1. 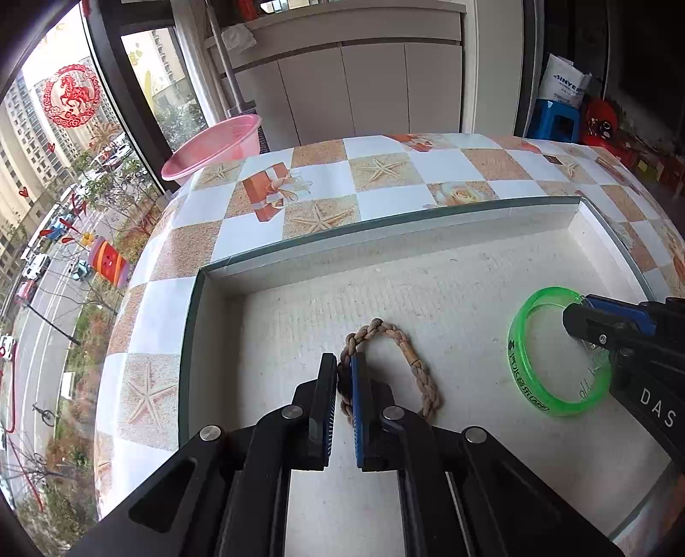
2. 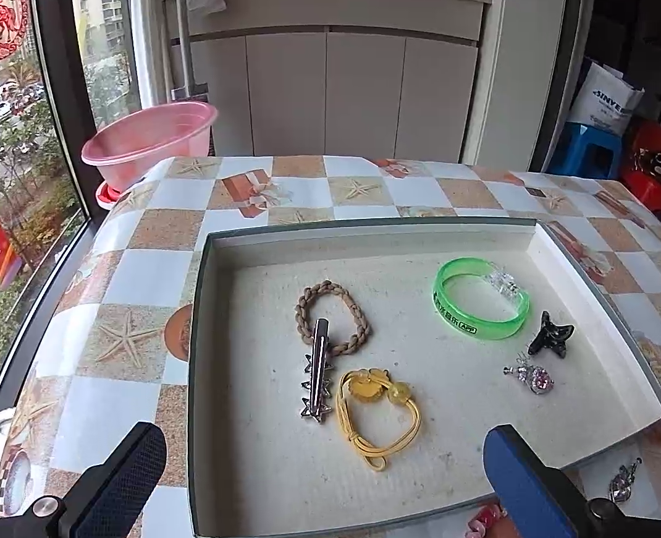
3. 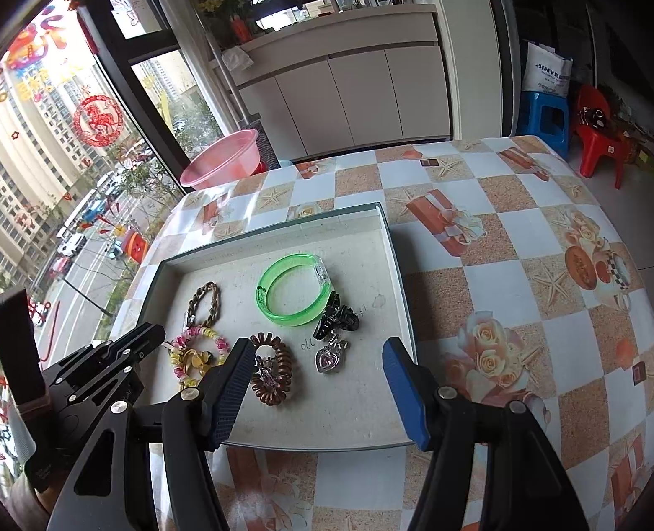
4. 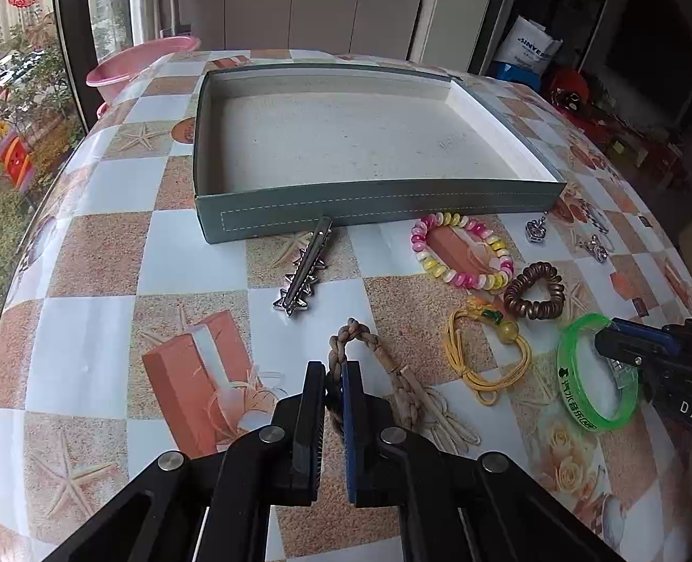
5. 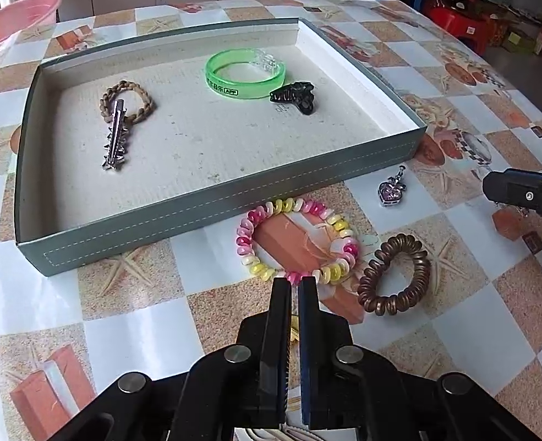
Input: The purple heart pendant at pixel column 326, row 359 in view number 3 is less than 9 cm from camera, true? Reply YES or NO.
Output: NO
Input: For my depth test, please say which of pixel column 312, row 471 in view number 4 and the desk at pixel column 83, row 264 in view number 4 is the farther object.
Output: the desk at pixel column 83, row 264 in view number 4
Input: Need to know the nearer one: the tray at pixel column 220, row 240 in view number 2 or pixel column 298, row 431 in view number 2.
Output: pixel column 298, row 431 in view number 2
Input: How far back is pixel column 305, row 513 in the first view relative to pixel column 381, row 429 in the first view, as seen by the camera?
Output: 2.2 cm
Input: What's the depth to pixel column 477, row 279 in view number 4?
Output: 18.5 cm
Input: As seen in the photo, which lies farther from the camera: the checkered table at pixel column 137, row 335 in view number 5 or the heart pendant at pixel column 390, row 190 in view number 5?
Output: the heart pendant
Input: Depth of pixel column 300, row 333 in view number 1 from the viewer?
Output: 14.7 cm
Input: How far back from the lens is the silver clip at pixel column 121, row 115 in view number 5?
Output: 23.7 cm
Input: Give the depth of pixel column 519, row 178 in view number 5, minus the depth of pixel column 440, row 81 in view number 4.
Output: -17.3 cm
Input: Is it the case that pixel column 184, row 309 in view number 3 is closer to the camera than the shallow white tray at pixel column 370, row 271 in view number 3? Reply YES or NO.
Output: NO
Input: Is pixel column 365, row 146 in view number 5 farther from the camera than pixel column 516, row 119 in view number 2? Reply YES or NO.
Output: NO
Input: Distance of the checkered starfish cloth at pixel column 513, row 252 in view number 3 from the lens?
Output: 20.5 cm
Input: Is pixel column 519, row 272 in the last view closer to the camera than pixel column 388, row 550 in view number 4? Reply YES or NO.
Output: NO
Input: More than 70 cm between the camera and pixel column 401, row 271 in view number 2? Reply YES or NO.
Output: NO
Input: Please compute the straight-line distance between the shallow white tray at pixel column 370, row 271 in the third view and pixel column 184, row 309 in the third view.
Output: 22.2 cm
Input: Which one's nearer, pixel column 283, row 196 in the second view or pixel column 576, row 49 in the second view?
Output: pixel column 283, row 196 in the second view
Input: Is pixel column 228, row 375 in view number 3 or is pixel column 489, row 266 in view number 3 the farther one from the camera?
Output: pixel column 489, row 266 in view number 3
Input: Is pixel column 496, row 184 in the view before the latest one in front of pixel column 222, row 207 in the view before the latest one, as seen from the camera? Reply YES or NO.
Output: NO
